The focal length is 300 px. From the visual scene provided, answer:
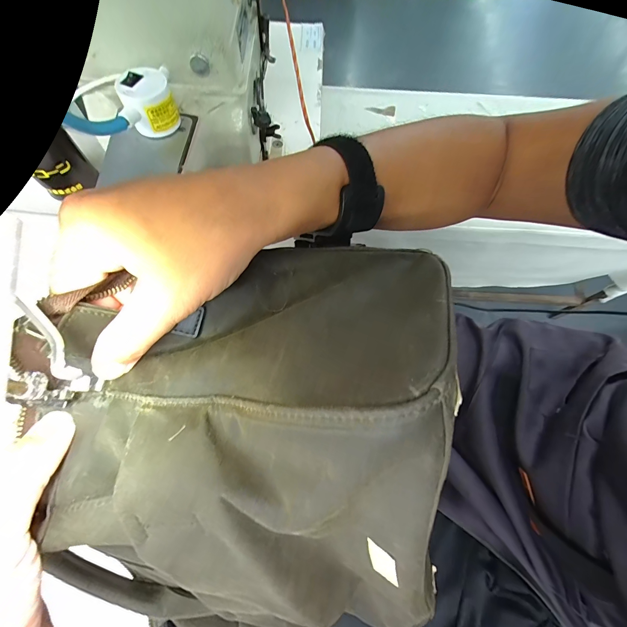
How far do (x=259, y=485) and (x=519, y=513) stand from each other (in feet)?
1.22

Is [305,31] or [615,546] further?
[305,31]

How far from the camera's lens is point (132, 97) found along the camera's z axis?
21.2 centimetres

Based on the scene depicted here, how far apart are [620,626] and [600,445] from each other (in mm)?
155

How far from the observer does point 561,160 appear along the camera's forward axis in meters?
0.23

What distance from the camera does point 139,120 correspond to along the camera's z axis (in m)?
0.22

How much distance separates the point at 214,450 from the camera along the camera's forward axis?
125mm

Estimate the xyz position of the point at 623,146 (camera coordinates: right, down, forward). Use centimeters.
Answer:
(19.8, -10.7, 19.2)

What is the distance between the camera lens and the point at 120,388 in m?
0.17

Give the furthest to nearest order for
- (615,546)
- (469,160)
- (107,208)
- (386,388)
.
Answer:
(615,546) > (469,160) > (107,208) > (386,388)

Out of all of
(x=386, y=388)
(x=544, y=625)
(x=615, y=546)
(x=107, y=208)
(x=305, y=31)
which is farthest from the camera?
(x=305, y=31)

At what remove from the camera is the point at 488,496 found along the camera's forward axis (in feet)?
1.19

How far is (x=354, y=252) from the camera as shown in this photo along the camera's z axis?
0.18 metres

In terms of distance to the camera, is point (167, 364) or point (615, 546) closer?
point (167, 364)

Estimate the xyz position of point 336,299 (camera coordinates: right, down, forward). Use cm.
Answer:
(1.2, -0.7, 15.9)

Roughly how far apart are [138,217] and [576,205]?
11.35 inches

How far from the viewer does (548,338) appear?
0.45 metres

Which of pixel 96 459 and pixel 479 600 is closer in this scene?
pixel 96 459

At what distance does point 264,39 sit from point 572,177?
1.042ft

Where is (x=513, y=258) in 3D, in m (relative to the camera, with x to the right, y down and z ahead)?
(0.512, -0.142, 0.768)

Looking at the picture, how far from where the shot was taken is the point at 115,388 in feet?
0.55

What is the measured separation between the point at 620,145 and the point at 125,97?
0.33 m

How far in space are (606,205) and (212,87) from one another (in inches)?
12.33
